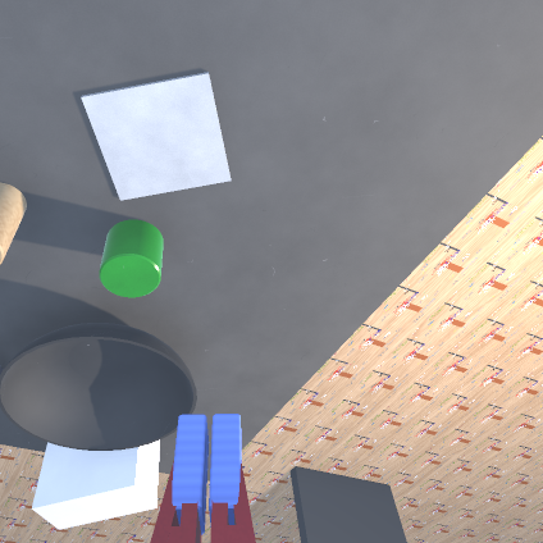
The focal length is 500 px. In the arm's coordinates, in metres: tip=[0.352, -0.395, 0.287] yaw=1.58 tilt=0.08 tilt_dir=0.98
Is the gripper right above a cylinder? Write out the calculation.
Cylinder: pixel (132, 259)
Where the gripper would land: (200, 90)
Offset right in the image ≈ -0.054 m
Offset up in the image ≈ -0.103 m
Image right, in the arm's axes = (cos(yaw), sin(yaw)) = (cos(1.58), sin(1.58)) = (-0.009, 1.000)
Image up, in the arm's axes = (-sin(yaw), cos(yaw)) = (-1.000, -0.009)
Move = offset right × image right + offset up × image up = -0.054 × (-0.009, 1.000) + (-0.103) × (-1.000, -0.009) = (0.103, -0.053) m
Goal = tip + move = (0.352, -0.395) + (0.103, -0.053) = (0.455, -0.448) m
Length of the move = √(0.103² + (-0.053)²) = 0.116 m
Lined up (within 0.02 m)? 0.116 ≥ 0.02, so no
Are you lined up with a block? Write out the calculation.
Block: pixel (96, 484)
Where the gripper would land: (200, 90)
Offset right in the image ≈ -0.121 m
Offset up in the image ≈ -0.347 m
Image right, in the arm's axes = (cos(yaw), sin(yaw)) = (cos(1.58), sin(1.58)) = (-0.009, 1.000)
Image up, in the arm's axes = (-sin(yaw), cos(yaw)) = (-1.000, -0.009)
Move = offset right × image right + offset up × image up = -0.121 × (-0.009, 1.000) + (-0.347) × (-1.000, -0.009) = (0.348, -0.118) m
Goal = tip + move = (0.352, -0.395) + (0.348, -0.118) = (0.700, -0.513) m
Length of the move = √(0.348² + (-0.118)²) = 0.367 m
Lined up (within 0.02 m)? 0.367 ≥ 0.02, so no
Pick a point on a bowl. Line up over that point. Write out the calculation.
Bowl: pixel (96, 388)
Where the gripper would land: (200, 90)
Offset right in the image ≈ -0.121 m
Offset up in the image ≈ -0.294 m
Image right, in the arm's axes = (cos(yaw), sin(yaw)) = (cos(1.58), sin(1.58)) = (-0.009, 1.000)
Image up, in the arm's axes = (-sin(yaw), cos(yaw)) = (-1.000, -0.009)
Move = offset right × image right + offset up × image up = -0.121 × (-0.009, 1.000) + (-0.294) × (-1.000, -0.009) = (0.295, -0.118) m
Goal = tip + move = (0.352, -0.395) + (0.295, -0.118) = (0.647, -0.513) m
Length of the move = √(0.295² + (-0.118)²) = 0.318 m
Lined up before moving (within 0.02 m)? 0.318 ≥ 0.02, so no
